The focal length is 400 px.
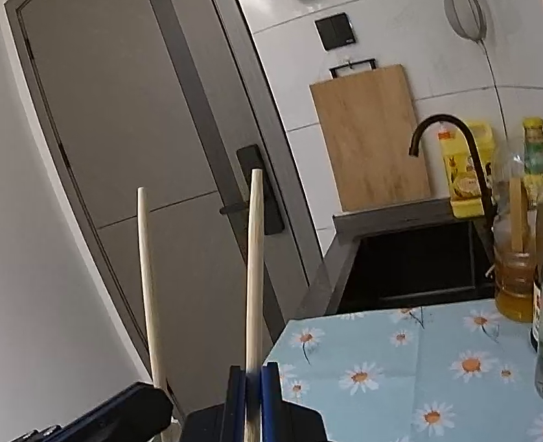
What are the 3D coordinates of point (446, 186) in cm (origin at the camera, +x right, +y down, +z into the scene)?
(46.8, -10.4, 99.8)

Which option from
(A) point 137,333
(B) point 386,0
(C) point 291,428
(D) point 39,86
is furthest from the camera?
(A) point 137,333

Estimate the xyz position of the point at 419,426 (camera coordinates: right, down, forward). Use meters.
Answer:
(0.172, 0.224, 0.384)

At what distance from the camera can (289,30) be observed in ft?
3.30

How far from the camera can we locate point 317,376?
533 mm

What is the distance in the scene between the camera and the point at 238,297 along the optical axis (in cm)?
137.7

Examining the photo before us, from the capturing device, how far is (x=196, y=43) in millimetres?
1117

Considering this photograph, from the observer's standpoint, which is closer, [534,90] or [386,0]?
[534,90]

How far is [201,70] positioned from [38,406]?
128.1 cm

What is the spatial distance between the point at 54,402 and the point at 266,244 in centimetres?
99.2

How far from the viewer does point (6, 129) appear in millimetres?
1275

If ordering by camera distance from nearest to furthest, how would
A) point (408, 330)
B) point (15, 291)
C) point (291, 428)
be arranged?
point (291, 428) → point (408, 330) → point (15, 291)

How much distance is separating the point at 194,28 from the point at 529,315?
112.3 cm

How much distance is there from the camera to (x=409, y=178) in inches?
40.09

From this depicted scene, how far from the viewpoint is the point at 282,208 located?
1.21 meters

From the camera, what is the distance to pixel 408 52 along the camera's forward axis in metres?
0.93

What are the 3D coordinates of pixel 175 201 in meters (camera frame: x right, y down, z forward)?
(-0.325, -0.070, 1.330)

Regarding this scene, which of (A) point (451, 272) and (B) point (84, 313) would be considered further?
(B) point (84, 313)

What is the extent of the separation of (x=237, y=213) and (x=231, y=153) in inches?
7.70

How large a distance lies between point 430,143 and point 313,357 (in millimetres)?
669

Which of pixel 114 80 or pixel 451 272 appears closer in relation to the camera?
pixel 451 272

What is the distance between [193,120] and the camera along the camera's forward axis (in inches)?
47.61

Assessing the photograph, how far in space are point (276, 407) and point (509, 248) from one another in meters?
0.51
